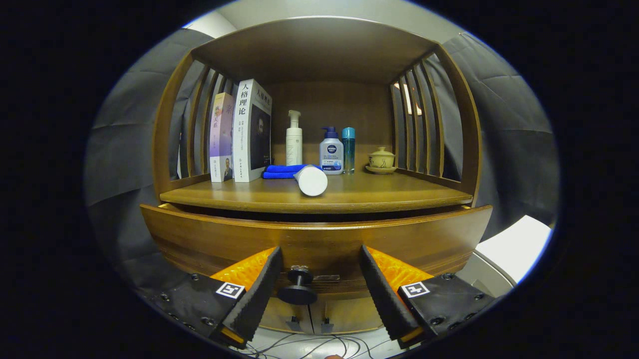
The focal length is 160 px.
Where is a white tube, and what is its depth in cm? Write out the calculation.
Pixel: (311, 180)
Opposite edges: (300, 190), (324, 172)
Apparent span = sqrt((324 - 300)^2 + (190 - 172)^2) = 30 px
Actual span ≈ 3.8 cm
Distance from the camera = focal length * actual span / apparent span = 160 * 3.8 / 30 = 20.3 cm
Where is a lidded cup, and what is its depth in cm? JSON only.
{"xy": [381, 159], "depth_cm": 40.4}
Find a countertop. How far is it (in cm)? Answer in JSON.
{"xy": [379, 192], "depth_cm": 22.4}
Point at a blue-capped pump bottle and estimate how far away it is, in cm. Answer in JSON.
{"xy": [331, 152], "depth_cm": 39.5}
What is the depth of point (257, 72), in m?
0.347
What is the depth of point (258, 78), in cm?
38.9
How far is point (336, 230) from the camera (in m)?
0.138
